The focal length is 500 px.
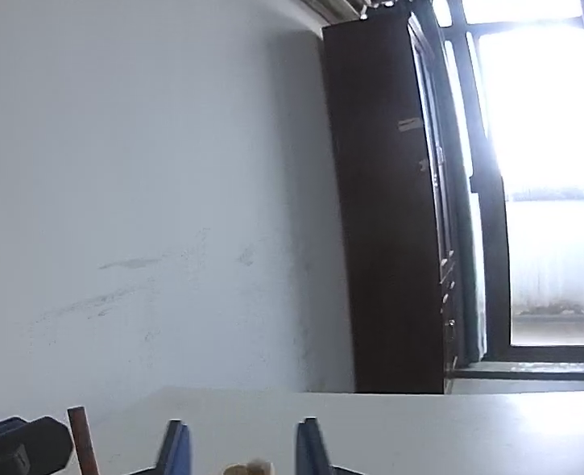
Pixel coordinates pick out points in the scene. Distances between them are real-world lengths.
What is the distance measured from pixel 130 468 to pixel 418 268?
5.602ft

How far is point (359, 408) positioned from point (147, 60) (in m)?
0.951

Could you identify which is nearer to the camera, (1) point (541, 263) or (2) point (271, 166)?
(2) point (271, 166)

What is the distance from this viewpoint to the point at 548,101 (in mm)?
2715

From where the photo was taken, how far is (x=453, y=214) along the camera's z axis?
2691 millimetres

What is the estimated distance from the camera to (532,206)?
2.869m

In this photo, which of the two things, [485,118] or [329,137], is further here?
[485,118]

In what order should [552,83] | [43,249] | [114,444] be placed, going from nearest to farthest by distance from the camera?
[114,444] < [43,249] < [552,83]

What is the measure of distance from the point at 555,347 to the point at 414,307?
137.0 centimetres

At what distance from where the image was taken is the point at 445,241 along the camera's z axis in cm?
224.4

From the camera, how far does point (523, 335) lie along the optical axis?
2.974 metres

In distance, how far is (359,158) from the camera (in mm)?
2200

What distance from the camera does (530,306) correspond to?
2.944 metres

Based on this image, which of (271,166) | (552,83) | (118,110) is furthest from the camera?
(552,83)

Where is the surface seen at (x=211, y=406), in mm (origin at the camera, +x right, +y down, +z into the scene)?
(-145, 305, 851)

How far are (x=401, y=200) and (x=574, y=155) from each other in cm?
143.0

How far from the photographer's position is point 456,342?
2.534 m

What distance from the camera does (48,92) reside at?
2.866ft

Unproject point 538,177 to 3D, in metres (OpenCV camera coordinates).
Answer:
(1.537, -0.421, 2.821)

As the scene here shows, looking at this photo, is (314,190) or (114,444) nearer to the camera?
(114,444)

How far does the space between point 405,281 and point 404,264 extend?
0.075 meters

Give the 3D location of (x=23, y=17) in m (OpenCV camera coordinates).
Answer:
(-0.513, -0.464, 0.815)

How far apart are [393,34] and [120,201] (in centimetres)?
156.8
